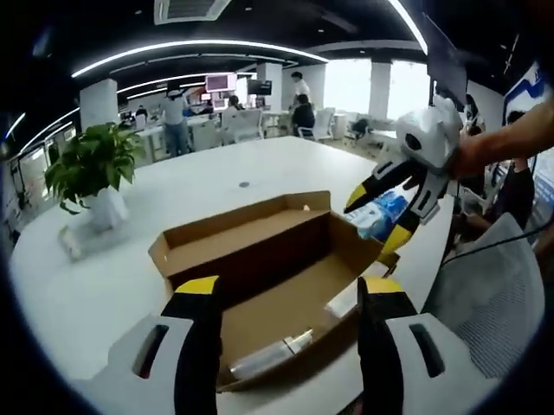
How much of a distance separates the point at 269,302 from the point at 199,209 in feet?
1.092

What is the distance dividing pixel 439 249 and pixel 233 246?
0.480 metres

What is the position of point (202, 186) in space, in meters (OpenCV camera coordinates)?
(-0.288, -0.050, 0.594)

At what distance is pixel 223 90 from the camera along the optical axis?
2.810 meters

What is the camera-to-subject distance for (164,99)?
6.289ft

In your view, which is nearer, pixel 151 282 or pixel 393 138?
pixel 151 282

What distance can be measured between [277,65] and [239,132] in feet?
15.410

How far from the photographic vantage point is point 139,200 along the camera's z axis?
502 millimetres

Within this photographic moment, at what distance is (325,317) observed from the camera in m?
0.230

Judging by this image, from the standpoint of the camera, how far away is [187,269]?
20.1 cm

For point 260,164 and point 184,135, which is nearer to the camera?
point 260,164

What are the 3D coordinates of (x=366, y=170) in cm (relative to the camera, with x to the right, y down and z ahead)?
(36.9, -13.5, 76.6)

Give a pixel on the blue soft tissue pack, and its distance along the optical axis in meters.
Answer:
(382, 213), 0.364 meters

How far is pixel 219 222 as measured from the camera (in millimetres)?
364

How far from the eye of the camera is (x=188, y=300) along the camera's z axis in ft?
0.245

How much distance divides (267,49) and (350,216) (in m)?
5.930

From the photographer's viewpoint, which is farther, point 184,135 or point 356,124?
point 356,124

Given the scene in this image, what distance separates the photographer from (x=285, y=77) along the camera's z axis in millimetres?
5927
